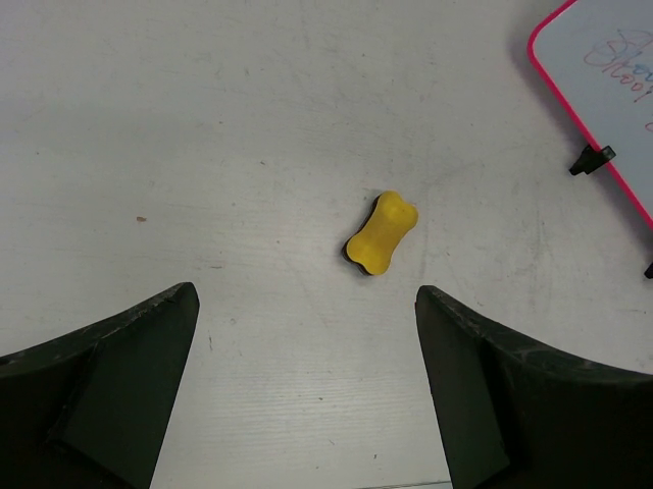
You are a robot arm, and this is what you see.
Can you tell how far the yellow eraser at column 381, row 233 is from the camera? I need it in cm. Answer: about 33.5 cm
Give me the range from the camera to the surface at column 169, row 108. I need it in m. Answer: about 0.321 m
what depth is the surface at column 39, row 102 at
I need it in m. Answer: about 0.296 m
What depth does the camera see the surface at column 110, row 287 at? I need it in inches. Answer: about 11.6 in
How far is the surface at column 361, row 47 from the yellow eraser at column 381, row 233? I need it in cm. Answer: about 18.2 cm
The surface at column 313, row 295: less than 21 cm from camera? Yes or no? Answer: no
